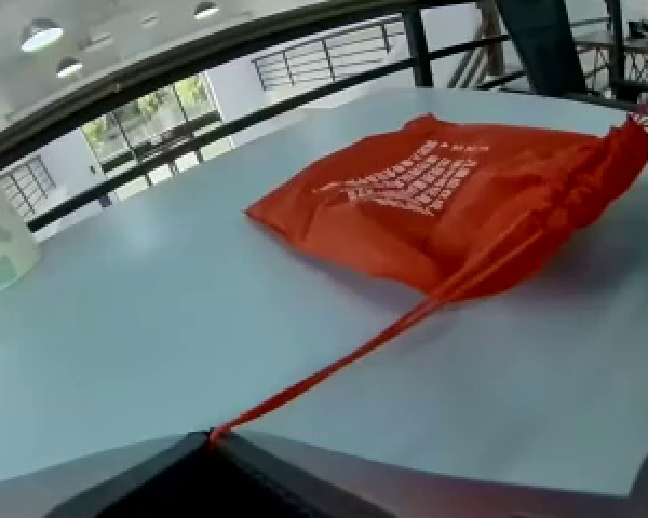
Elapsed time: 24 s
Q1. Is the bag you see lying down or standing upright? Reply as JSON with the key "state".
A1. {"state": "lying down"}

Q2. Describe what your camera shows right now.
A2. A red-orange drawstring bag with white printing lies on a pale tabletop, its cord stretching to the dark gripper, with black railings and windows in the background.

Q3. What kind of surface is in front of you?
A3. A smooth, pale tabletop

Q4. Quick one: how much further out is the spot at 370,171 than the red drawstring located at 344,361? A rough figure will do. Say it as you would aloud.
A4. eleven centimetres

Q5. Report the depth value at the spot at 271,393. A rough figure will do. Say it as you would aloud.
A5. eighteen centimetres

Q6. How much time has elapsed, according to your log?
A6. 24 seconds

